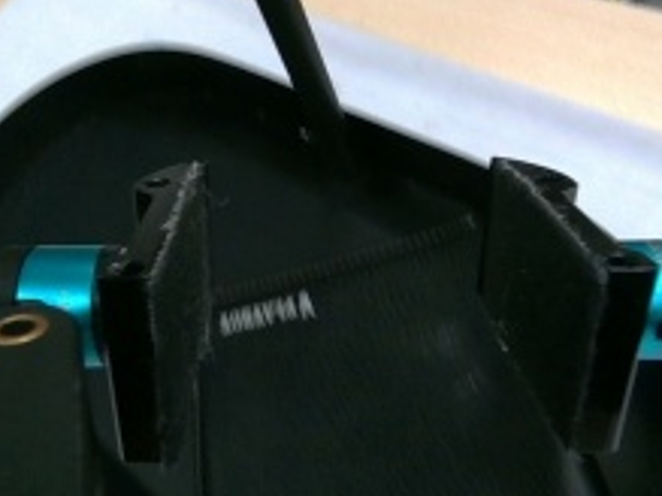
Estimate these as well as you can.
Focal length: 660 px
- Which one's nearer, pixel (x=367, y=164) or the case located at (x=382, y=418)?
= case located at (x=382, y=418)
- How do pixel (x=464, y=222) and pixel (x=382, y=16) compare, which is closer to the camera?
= pixel (x=464, y=222)
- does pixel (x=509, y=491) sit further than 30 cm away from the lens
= No.
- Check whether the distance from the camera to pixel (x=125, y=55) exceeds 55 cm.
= No.
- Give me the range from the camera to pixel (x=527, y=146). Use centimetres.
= 25.0
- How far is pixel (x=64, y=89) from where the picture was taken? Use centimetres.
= 29.7
